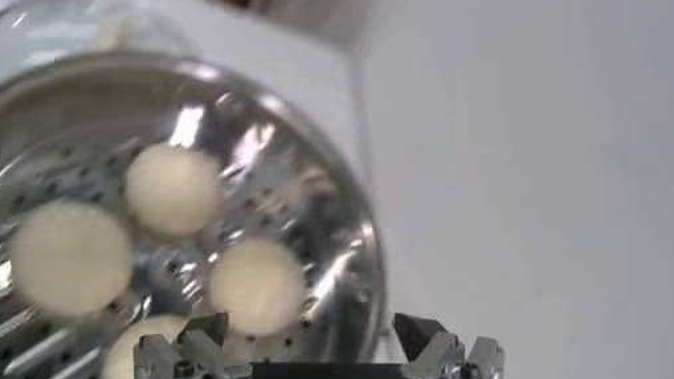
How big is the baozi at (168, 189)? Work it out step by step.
Physical span ≈ 7.2 cm
Edge pixels: (126, 180), (219, 201)
Apparent span = √((219 − 126)² + (201 − 180)²) = 95 px
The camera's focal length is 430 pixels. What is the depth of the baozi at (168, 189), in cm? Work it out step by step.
Depth = focal length × physical span ÷ apparent span = 430 × 7.2 ÷ 95 = 32.6 cm
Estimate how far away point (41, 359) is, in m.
0.274
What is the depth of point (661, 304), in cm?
29.7
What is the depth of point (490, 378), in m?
0.149
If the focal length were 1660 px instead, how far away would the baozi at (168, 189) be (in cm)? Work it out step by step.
Depth = focal length × physical span ÷ apparent span = 1660 × 7.2 ÷ 95 = 125.8 cm
